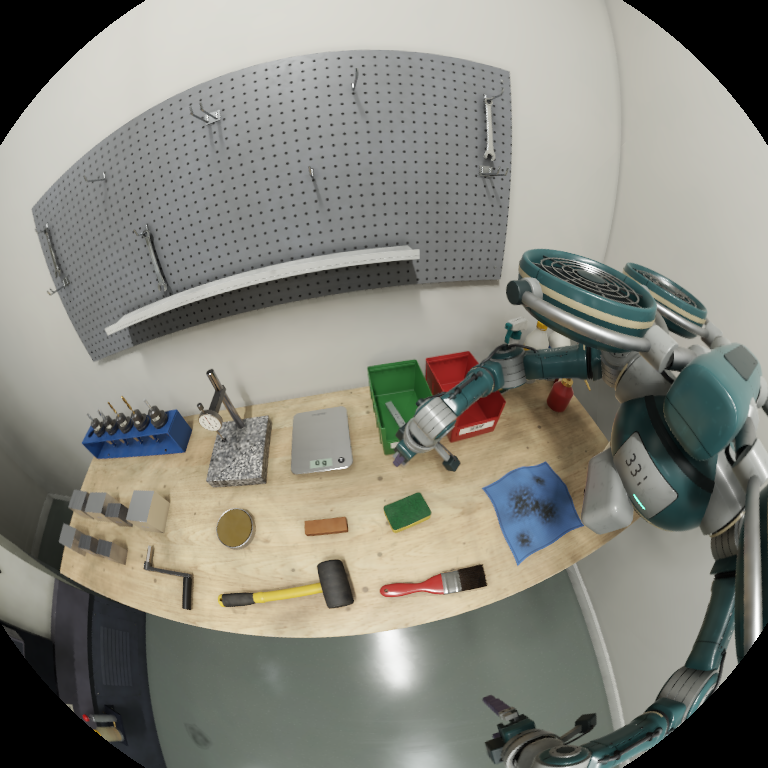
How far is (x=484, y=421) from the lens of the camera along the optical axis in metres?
0.690

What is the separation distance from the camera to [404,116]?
38.4 centimetres

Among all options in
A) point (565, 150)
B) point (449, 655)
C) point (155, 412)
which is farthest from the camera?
point (449, 655)

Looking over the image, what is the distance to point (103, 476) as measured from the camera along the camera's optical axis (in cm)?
61.5

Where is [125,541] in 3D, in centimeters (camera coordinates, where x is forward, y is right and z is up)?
(46.0, -79.4, -48.4)

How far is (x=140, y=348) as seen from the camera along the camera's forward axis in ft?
2.065

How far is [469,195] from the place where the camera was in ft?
1.740

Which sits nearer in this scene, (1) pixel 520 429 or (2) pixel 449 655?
(1) pixel 520 429

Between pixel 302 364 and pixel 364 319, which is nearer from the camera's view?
pixel 364 319

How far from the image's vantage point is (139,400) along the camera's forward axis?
0.753 meters

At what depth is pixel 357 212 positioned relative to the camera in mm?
529

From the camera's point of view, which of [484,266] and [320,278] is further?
[484,266]

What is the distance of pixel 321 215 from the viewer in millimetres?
519

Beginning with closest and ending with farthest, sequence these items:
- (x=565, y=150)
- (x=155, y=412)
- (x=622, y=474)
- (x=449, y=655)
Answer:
(x=622, y=474) < (x=565, y=150) < (x=155, y=412) < (x=449, y=655)

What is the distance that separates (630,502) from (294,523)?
2.248ft

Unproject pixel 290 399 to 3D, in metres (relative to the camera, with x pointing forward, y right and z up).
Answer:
(0.888, -0.318, -0.053)

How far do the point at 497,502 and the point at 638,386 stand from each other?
0.421 metres

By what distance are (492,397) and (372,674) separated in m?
1.388

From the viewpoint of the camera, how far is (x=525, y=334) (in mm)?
891

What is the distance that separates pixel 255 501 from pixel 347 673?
3.608 feet

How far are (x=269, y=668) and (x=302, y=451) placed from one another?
4.269 ft

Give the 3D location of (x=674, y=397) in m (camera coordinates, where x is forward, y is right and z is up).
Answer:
(0.183, 0.331, -0.015)

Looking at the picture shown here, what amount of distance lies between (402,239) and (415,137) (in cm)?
25.8
